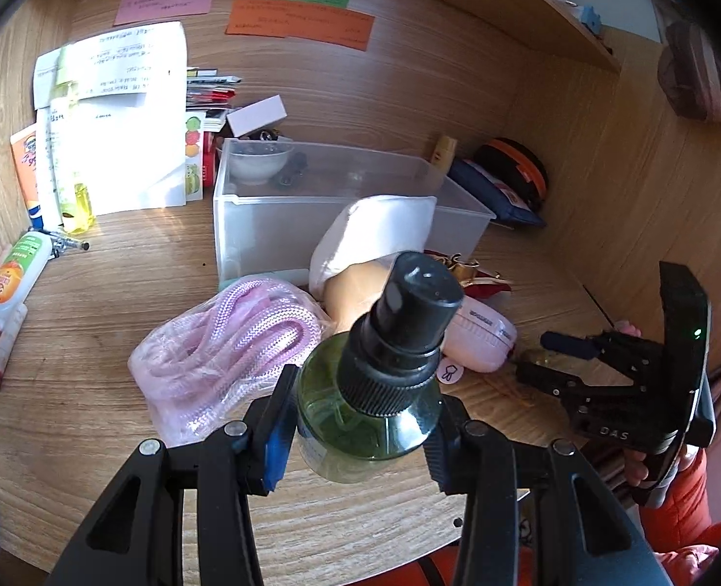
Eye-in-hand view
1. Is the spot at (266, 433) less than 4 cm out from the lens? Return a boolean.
false
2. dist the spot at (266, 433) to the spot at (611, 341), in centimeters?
roughly 28.4 cm
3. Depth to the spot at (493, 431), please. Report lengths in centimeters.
roughly 7.2 cm
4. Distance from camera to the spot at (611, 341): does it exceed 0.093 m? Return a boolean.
true
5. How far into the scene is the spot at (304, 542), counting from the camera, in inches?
roughly 4.2 in
